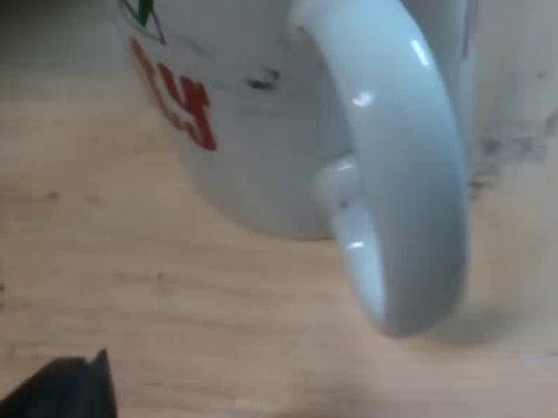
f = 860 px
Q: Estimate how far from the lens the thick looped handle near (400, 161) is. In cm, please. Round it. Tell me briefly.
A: Estimated at 13 centimetres.
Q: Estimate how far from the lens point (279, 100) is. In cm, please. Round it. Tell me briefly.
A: Estimated at 17 centimetres.
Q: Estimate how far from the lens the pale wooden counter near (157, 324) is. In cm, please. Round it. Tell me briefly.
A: Estimated at 21 centimetres.
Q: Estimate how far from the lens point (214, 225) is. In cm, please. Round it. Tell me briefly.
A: Estimated at 22 centimetres.
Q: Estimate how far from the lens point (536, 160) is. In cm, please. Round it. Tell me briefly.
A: Estimated at 22 centimetres.
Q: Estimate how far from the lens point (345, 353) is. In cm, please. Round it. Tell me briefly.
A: Estimated at 20 centimetres.
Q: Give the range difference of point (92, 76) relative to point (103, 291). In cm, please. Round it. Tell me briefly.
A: 4 centimetres more distance.
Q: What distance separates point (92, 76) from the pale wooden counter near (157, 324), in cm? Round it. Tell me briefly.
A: Best guess: 9 centimetres.
